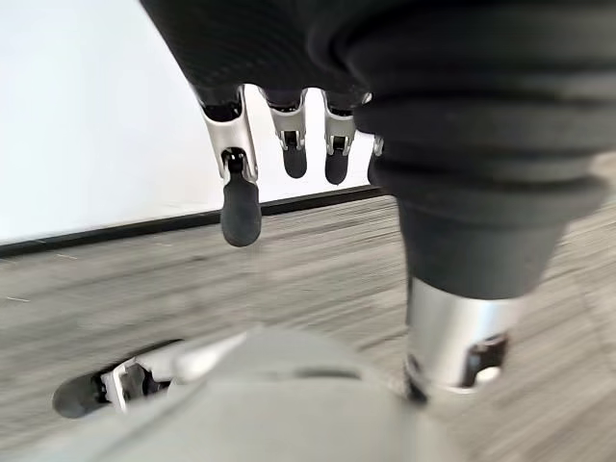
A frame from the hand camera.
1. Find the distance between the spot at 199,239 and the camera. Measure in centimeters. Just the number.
59.8
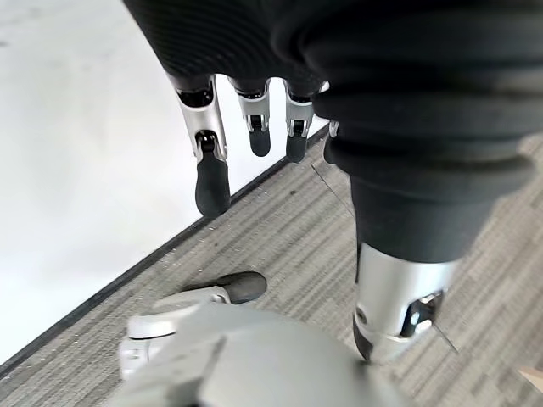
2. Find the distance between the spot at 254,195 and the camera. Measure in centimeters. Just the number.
62.7
